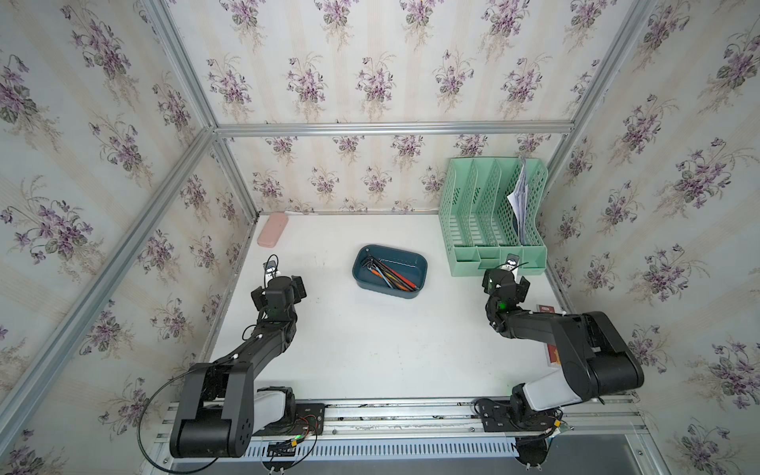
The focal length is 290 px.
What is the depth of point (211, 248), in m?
0.98
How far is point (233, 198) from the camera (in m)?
1.12
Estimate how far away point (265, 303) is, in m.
0.80
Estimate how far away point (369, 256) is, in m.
1.05
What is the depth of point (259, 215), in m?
1.24
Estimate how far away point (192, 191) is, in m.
0.89
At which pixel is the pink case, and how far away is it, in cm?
(276, 223), 115.7 cm
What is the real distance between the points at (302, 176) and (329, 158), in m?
0.15
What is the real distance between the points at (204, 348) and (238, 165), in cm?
64.4
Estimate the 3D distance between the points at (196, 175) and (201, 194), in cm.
6.2
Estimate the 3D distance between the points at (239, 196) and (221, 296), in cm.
39.4
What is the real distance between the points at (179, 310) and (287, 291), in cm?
37.7
